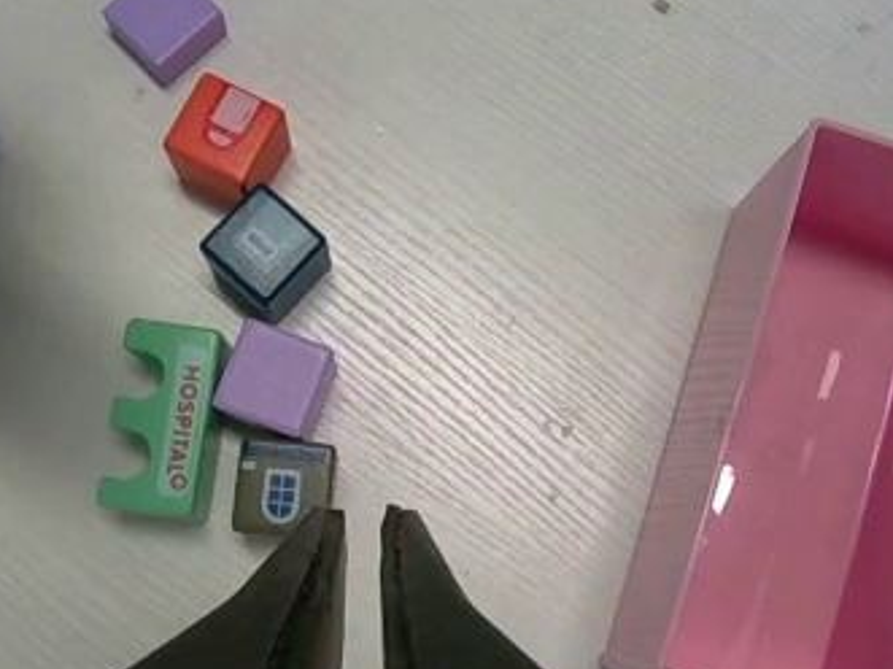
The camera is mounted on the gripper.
Input: Suppose the picture is shown in a mirror. Does the purple block near [165, 17] then appear on the left?
Output: no
Input: Cropping away the lower part of the picture bit by bit, which of the orange block near [225, 144] or the purple block near [165, 17] is the last to remain?
Output: the purple block
Input: Would tapping the blue block near [265, 254] from the left move it closer to the middle of the image?
Output: yes
Input: Cutting the print down the middle and keeping only the left piece, would you still have most of the purple block near [165, 17]?
Output: yes
